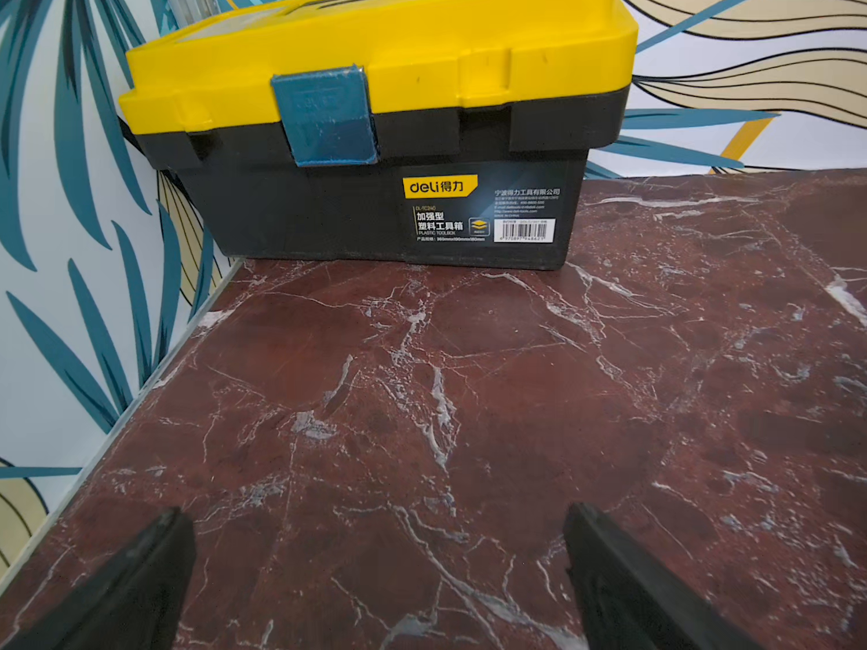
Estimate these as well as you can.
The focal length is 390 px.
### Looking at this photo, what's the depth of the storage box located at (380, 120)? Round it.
25cm

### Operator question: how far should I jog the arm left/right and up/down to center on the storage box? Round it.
Right: 0cm, up: 7cm

